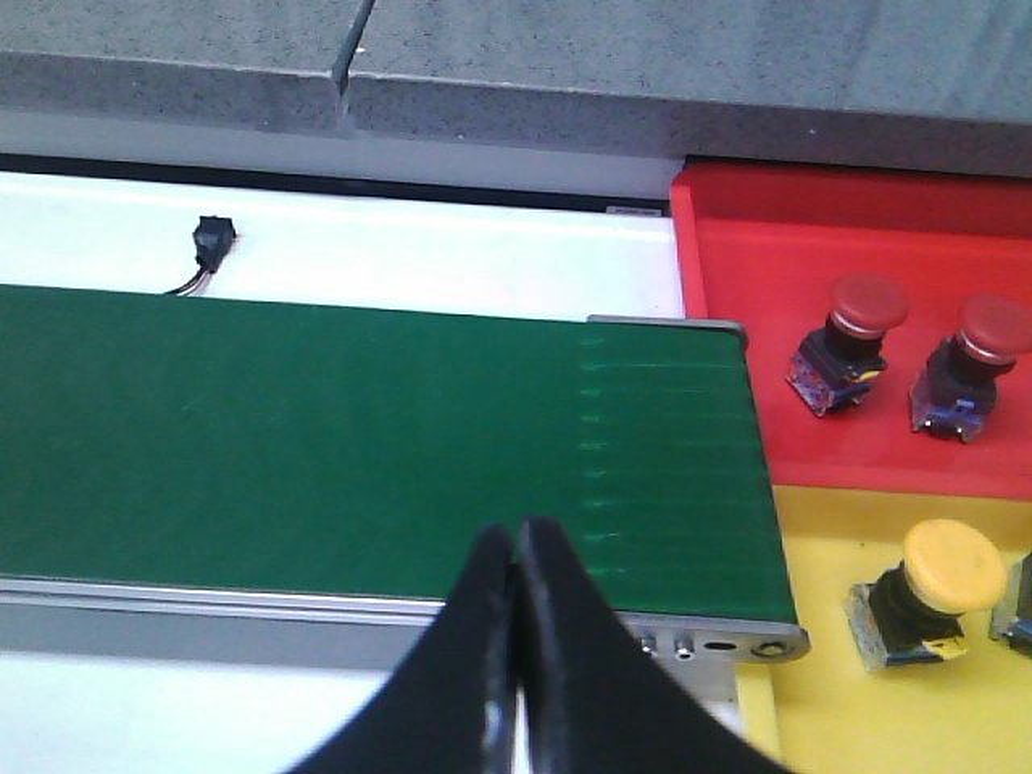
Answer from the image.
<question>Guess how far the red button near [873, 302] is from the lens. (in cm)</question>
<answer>around 39.3 centimetres</answer>
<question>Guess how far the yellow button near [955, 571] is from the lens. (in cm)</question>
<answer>around 30.0 centimetres</answer>
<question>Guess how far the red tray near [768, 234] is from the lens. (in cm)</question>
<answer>around 54.2 centimetres</answer>
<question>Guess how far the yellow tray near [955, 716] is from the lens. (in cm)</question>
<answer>around 33.9 centimetres</answer>
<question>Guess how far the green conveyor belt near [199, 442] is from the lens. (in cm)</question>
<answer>around 33.6 centimetres</answer>
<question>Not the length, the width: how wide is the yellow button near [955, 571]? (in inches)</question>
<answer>around 1.4 inches</answer>
